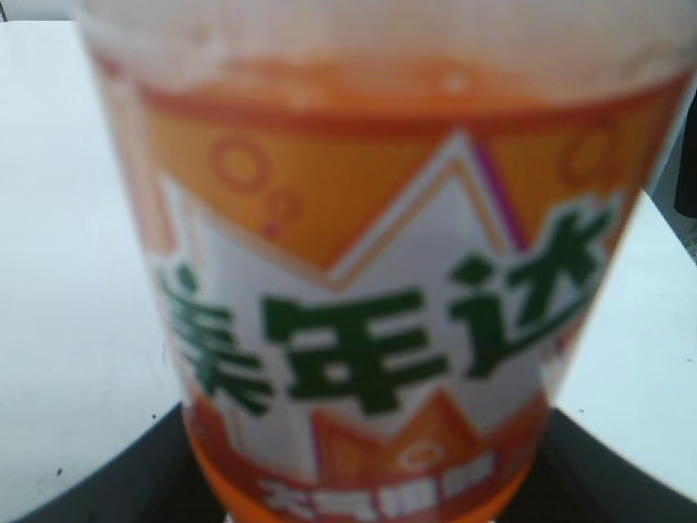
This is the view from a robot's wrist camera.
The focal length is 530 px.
Which of point column 19, row 75 and point column 661, row 414 is at the front, depth-wise?
(A) point column 19, row 75
(B) point column 661, row 414
(B) point column 661, row 414
depth from camera for point column 644, row 315
(A) 22.4 centimetres
(B) 38.6 centimetres
(A) 22.4 centimetres
How much further from the lens than point column 579, row 375 is point column 38, row 23?
(A) 27.5 centimetres
(B) 9.2 centimetres
(C) 5.3 centimetres
(D) 15.9 centimetres
(A) 27.5 centimetres
How far away does point column 587, row 409 sit from the point where this was shot?
(A) 13.2 centimetres
(B) 19.0 centimetres
(B) 19.0 centimetres
Estimate the distance between the camera and point column 68, row 356.
(A) 20.3 centimetres
(B) 42.4 centimetres
(C) 9.7 centimetres
(D) 4.7 centimetres
(A) 20.3 centimetres
For the log: distance between point column 661, row 414 and point column 579, row 375?
(A) 4.0 centimetres
(B) 2.8 centimetres
(B) 2.8 centimetres
